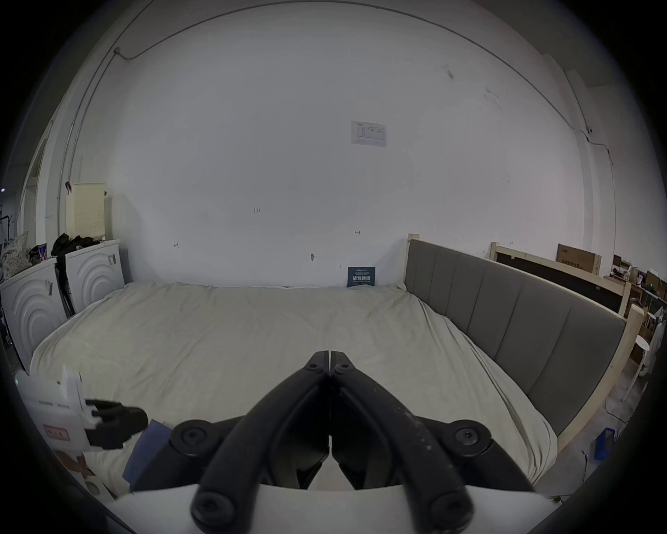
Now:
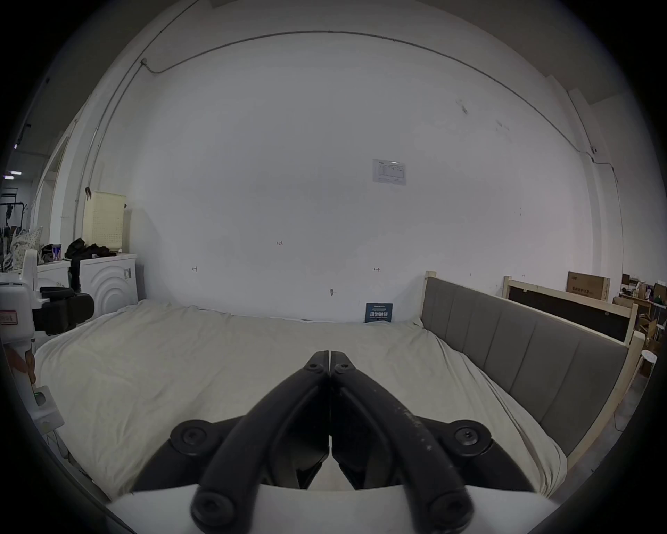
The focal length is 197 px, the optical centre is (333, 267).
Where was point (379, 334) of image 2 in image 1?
[361, 298]
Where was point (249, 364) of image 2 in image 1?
[228, 333]
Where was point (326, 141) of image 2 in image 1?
[302, 105]
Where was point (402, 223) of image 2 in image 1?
[382, 185]
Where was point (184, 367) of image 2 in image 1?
[165, 341]
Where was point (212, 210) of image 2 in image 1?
[189, 184]
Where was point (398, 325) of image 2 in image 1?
[381, 289]
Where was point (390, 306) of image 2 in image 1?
[372, 269]
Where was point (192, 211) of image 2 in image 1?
[169, 187]
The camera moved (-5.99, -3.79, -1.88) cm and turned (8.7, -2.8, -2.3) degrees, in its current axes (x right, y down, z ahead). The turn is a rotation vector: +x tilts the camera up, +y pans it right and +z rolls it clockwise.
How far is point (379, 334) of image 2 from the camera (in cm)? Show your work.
Same point in image 1: (361, 298)
Lens distortion: small
Corrected for the turn = (361, 298) rotated by (-8.7, 2.8, 2.3) degrees = (370, 331)
Parallax in x = 370 - 379 = -9 px, too small to triangulate
Depth ~ 97.3 cm
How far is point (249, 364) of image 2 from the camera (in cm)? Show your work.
Same point in image 1: (228, 333)
Lens distortion: too large to triangulate
Depth ~ 62.9 cm
